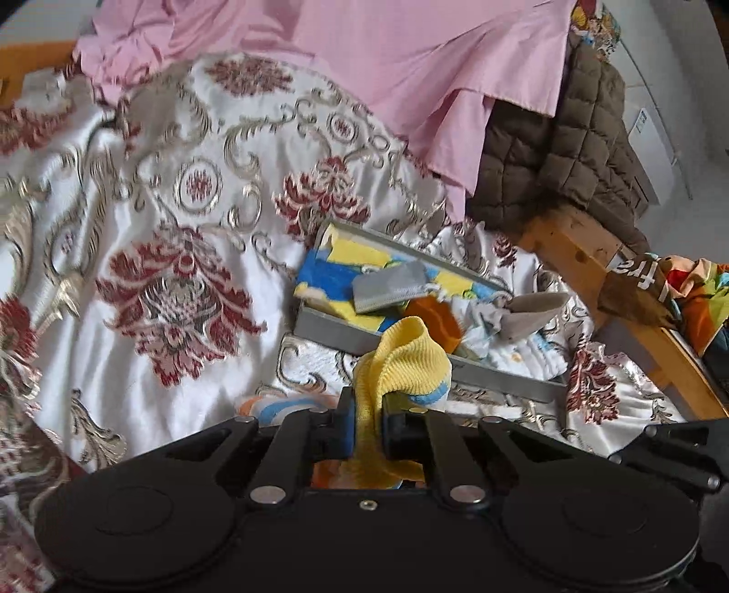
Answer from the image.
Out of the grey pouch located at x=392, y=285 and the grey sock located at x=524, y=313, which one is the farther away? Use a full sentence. Checking the grey pouch located at x=392, y=285 against the grey sock located at x=524, y=313, the farther from the camera turns out to be the grey sock.
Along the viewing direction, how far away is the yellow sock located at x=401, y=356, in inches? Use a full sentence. The z-distance from the camera to the yellow sock located at x=401, y=356 is 6 inches.
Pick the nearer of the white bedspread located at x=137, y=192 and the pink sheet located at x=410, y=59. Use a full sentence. Between the white bedspread located at x=137, y=192 and the pink sheet located at x=410, y=59, the lens is nearest to the white bedspread.
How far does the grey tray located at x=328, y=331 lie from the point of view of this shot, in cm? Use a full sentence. Measured from the camera, the grey tray located at x=328, y=331 is 33 centimetres away.
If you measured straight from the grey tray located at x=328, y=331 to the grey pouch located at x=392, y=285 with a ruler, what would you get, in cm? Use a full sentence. The real-world distance between the grey tray located at x=328, y=331 and the grey pouch located at x=392, y=285 is approximately 10 centimetres.
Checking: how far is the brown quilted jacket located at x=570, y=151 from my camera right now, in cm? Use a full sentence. The camera is separated from the brown quilted jacket located at x=570, y=151 by 62 centimetres.
